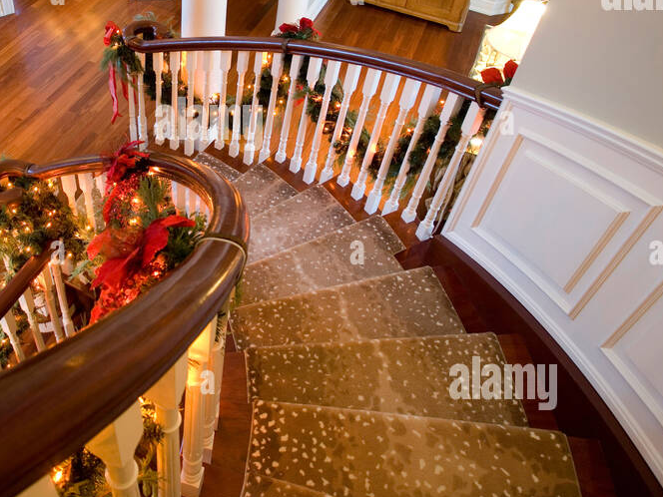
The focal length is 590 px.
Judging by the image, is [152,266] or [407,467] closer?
[152,266]

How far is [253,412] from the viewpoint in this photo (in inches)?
75.7

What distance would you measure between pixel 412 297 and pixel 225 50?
1479 millimetres

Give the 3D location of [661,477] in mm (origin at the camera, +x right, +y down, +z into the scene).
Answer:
(960, 670, 2156)

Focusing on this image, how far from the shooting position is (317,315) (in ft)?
8.28

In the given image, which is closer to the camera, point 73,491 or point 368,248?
point 73,491

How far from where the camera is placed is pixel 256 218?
122 inches

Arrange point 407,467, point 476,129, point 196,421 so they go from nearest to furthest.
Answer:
point 196,421
point 407,467
point 476,129

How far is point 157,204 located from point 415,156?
1.60 meters

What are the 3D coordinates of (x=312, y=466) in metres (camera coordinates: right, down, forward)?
(-0.08, 0.64, 1.90)

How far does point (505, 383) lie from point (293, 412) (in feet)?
2.85

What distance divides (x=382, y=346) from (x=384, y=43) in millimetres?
4220

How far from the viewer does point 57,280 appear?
1954 mm

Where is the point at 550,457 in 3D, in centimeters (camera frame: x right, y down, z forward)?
(67, 65, 219)

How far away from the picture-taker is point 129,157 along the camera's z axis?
5.44 ft

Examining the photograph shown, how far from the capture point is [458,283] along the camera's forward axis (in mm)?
2751

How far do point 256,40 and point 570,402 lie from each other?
200cm

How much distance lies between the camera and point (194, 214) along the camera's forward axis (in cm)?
184

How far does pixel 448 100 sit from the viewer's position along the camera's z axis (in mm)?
2596

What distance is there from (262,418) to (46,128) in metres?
3.10

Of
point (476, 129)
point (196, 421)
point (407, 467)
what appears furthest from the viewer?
point (476, 129)

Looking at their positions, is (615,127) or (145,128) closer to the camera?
(615,127)

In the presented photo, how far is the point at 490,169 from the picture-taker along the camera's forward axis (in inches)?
98.8
